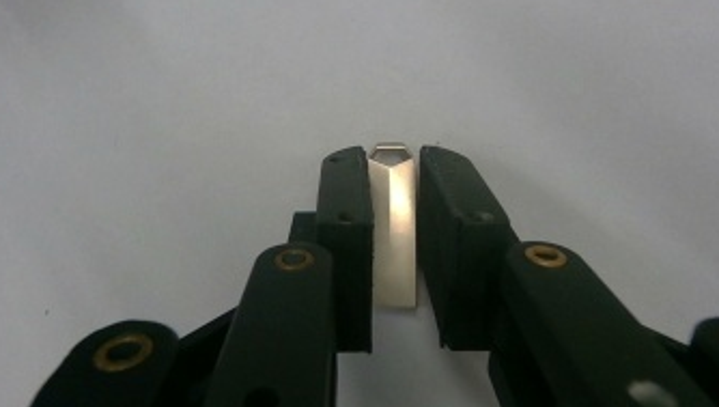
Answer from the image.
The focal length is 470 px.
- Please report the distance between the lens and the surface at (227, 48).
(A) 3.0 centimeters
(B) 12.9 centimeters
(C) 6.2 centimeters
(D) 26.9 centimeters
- B
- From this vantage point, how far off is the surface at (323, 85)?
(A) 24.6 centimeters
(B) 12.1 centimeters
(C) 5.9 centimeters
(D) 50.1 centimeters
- B
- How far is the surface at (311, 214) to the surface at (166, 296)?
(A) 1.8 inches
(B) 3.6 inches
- A
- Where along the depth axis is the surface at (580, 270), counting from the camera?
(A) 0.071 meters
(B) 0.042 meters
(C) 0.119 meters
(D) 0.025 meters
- A
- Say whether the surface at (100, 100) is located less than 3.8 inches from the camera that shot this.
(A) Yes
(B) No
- B
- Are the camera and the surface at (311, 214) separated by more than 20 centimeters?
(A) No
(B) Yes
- A
